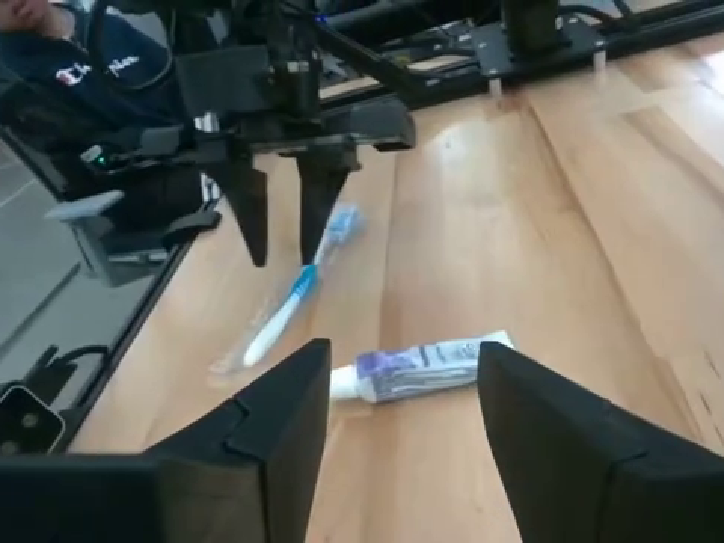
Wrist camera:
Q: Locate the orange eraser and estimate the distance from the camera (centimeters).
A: No orange eraser visible.
Q: At which pixel can you see the small toothpaste tube, and how far away, in centimeters?
A: x=427, y=367, 25 centimetres
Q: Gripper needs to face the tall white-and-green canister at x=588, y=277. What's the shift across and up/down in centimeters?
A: Not in the image.
